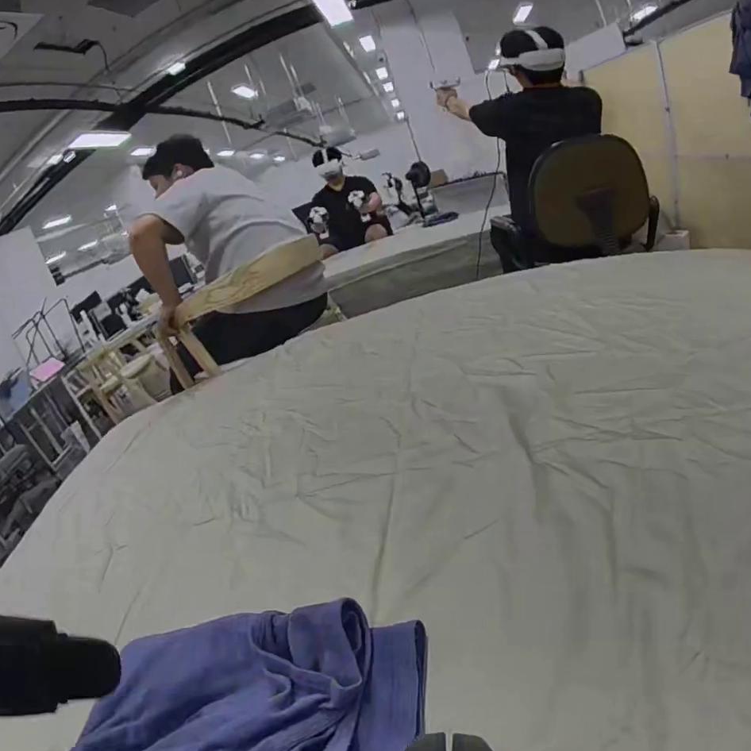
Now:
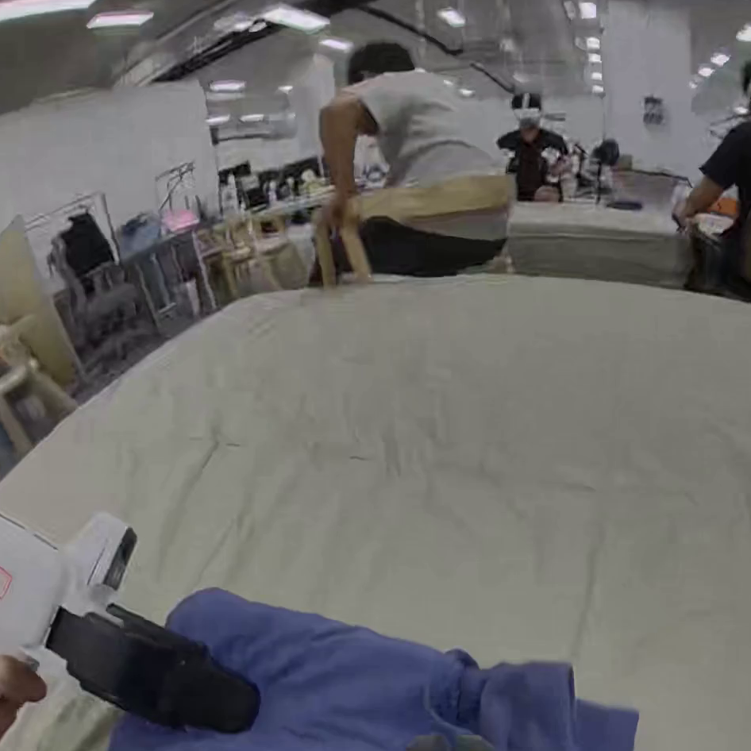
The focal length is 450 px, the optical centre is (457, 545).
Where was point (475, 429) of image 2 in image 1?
[294, 465]
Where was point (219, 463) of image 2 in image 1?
[115, 564]
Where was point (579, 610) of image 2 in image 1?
[374, 566]
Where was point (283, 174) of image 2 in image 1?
[130, 294]
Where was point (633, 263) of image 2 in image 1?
[455, 270]
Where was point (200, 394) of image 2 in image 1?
[93, 518]
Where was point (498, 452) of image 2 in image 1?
[310, 475]
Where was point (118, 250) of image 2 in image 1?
[0, 414]
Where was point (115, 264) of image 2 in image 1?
[1, 429]
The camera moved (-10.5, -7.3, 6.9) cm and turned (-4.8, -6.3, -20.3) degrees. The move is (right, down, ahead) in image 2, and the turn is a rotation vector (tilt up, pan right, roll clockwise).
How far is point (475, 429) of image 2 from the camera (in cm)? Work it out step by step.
Match in image 1: (294, 465)
Lens distortion: too large to triangulate
Depth by eye ≈ 44.5 cm
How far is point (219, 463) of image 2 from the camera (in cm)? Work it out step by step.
Match in image 1: (115, 564)
Lens distortion: too large to triangulate
Depth by eye ≈ 46.0 cm
